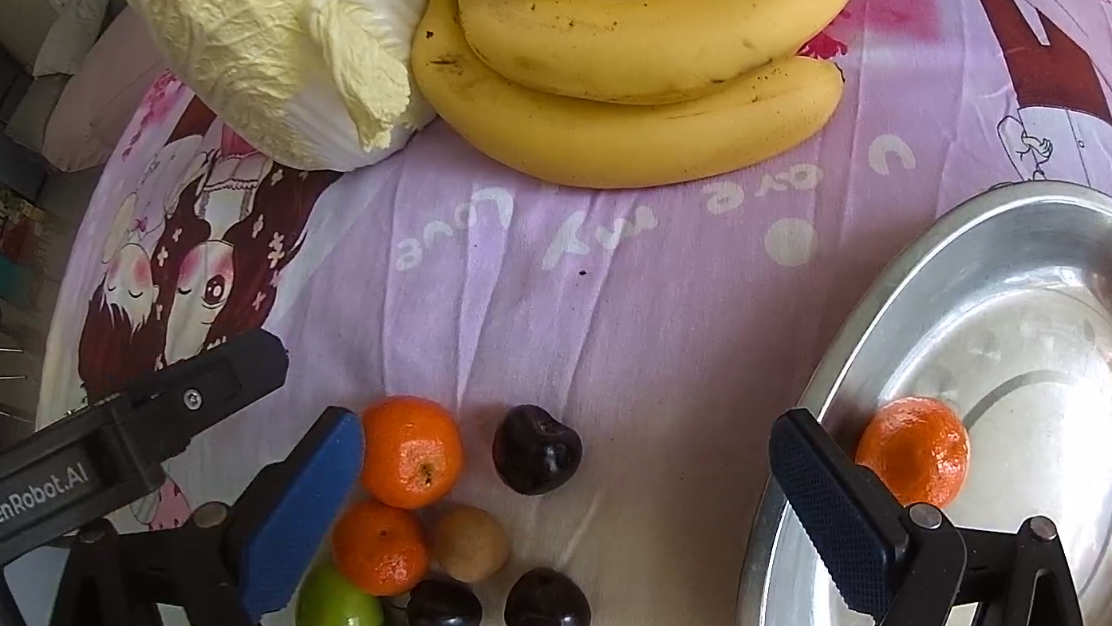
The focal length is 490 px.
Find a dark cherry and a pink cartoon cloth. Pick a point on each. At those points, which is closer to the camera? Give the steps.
Dark cherry: pixel (538, 451), depth ~ 14.4 cm
Pink cartoon cloth: pixel (666, 318), depth ~ 16.5 cm
Compare the depths: 14.4 < 16.5
Closer: dark cherry
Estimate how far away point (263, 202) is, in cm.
25.3
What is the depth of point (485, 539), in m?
0.143
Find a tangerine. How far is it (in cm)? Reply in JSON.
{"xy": [414, 458], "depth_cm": 14.7}
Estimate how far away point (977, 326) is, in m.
0.127
